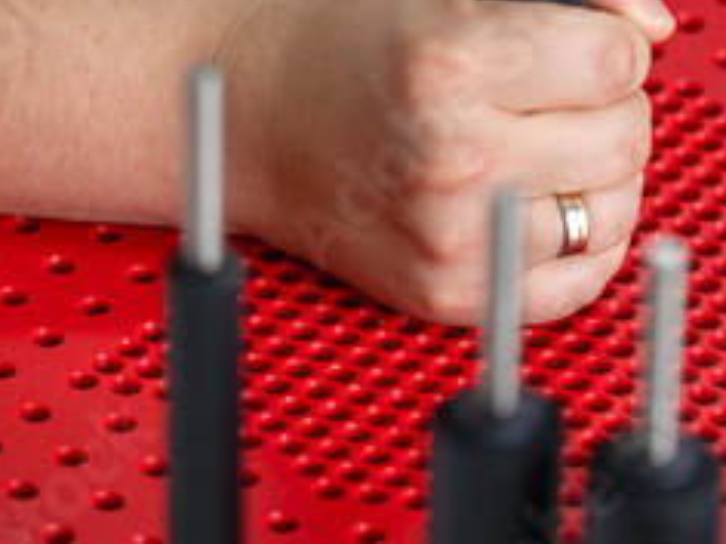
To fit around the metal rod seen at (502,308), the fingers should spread 0.7 centimeters.
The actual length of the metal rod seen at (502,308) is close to 4.8 centimeters.
